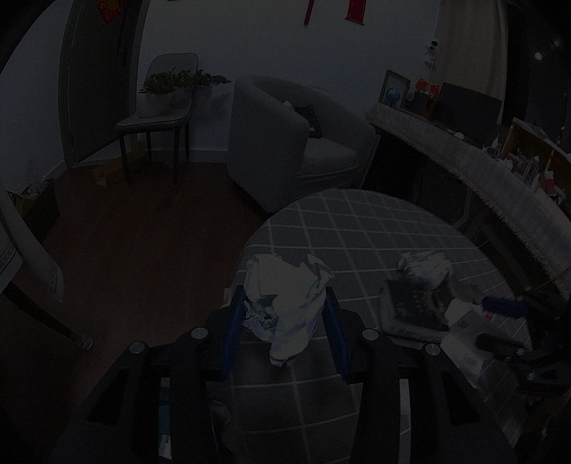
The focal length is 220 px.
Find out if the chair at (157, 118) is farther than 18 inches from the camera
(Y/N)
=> Y.
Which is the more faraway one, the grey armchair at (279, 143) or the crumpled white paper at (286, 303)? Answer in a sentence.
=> Depth comparison of the grey armchair at (279, 143) and the crumpled white paper at (286, 303): the farther is the grey armchair.
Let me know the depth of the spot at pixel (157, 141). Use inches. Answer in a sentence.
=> The estimated depth of the spot at pixel (157, 141) from the camera is 51.5 inches.
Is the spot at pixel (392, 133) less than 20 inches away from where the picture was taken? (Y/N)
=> N.
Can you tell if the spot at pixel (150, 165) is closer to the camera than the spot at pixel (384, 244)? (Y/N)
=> N.
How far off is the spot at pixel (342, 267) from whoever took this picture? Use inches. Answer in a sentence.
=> Measured from the camera, the spot at pixel (342, 267) is 8.4 inches away.
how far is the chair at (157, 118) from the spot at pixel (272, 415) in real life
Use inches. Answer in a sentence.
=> The distance separating the spot at pixel (272, 415) and the chair at (157, 118) is roughly 49.8 inches.
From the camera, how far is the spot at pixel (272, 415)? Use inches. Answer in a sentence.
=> Looking through the camera, the spot at pixel (272, 415) is about 4.0 inches away.
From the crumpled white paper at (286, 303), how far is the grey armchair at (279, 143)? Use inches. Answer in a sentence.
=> Measured point to point, the crumpled white paper at (286, 303) and the grey armchair at (279, 143) are 31.5 inches apart.
